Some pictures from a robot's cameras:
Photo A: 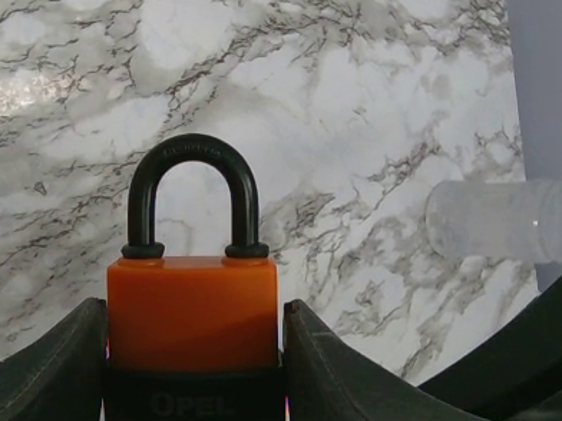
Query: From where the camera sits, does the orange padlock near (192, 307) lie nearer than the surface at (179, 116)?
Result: yes
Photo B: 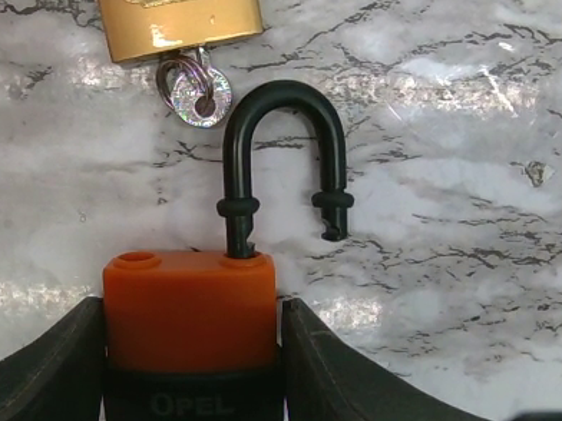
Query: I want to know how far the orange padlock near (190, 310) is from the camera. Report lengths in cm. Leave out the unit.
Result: 13.1
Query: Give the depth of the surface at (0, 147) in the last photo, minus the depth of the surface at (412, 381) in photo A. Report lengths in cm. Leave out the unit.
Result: -33.6
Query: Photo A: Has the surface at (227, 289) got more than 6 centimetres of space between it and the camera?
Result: yes
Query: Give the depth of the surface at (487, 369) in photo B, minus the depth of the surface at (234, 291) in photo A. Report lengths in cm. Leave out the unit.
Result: 3.5
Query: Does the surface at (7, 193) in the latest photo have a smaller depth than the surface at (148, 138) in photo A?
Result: yes
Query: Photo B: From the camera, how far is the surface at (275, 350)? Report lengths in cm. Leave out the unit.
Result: 13.8
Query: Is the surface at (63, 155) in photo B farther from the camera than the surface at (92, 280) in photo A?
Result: no
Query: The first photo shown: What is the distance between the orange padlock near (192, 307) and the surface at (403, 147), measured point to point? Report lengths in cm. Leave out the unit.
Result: 35.4
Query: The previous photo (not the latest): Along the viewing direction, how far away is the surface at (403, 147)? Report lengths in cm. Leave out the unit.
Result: 45.6
